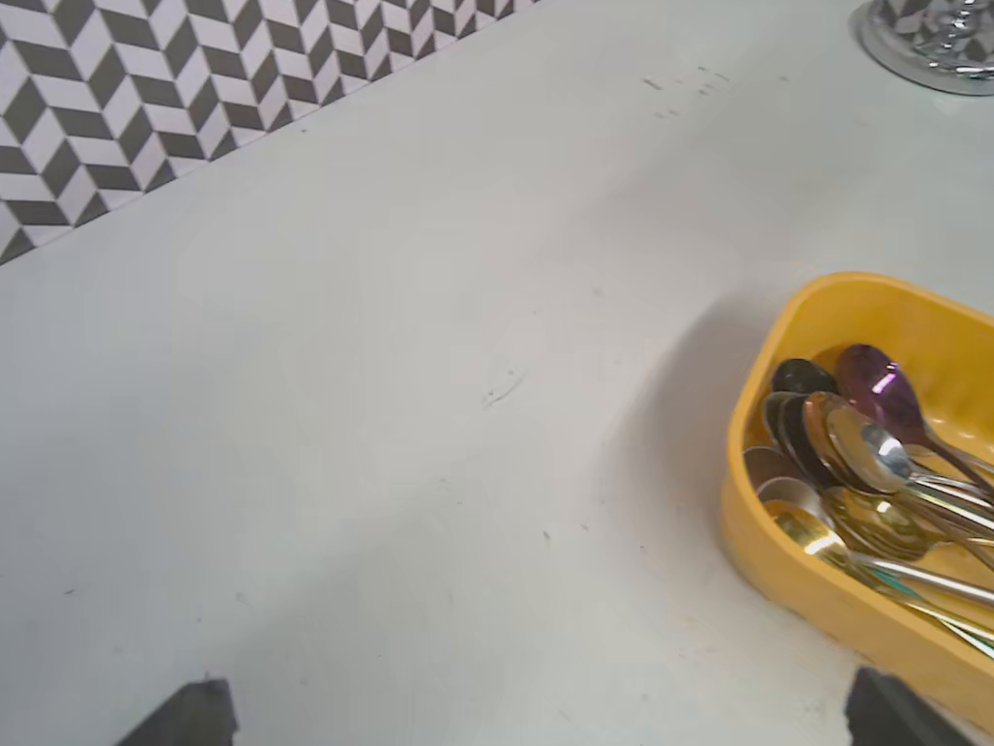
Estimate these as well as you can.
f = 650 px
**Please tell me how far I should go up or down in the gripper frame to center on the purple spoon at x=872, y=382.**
9.0 cm down

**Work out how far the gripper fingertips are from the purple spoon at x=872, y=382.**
approx. 30.7 cm

